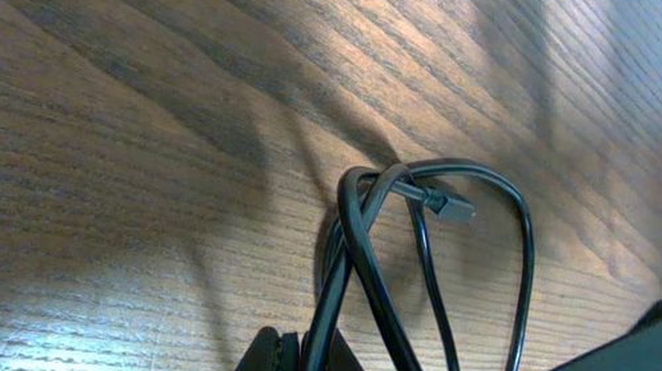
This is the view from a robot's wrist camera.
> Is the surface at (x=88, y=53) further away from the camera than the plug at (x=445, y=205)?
no
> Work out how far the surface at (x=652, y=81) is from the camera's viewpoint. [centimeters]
approx. 27.2 centimeters
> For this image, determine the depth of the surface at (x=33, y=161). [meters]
approx. 0.091 meters
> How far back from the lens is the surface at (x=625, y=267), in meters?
approx. 0.286 meters
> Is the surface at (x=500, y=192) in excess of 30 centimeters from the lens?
no
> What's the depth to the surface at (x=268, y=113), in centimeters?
approx. 12.4 centimeters
